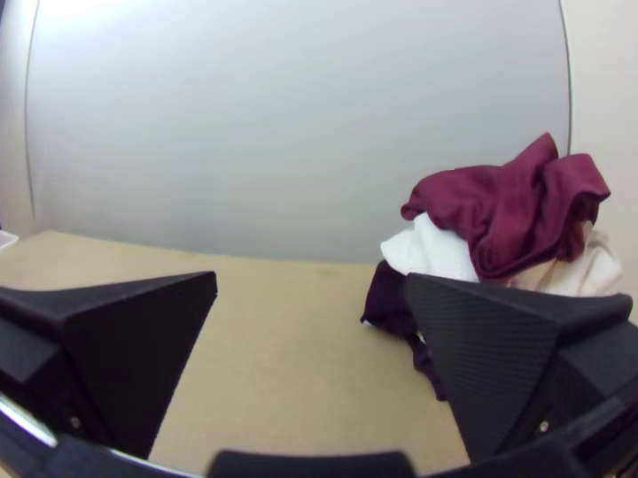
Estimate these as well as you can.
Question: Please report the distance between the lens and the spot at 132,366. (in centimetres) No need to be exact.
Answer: 6 centimetres

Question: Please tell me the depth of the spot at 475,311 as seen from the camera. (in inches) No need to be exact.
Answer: 3 inches

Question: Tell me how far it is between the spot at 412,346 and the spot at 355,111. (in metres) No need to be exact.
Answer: 0.49 metres

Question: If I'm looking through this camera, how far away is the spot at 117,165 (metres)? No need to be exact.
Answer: 0.73 metres

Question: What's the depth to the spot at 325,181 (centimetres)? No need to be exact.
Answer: 67 centimetres

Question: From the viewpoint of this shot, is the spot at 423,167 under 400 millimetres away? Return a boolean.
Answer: false

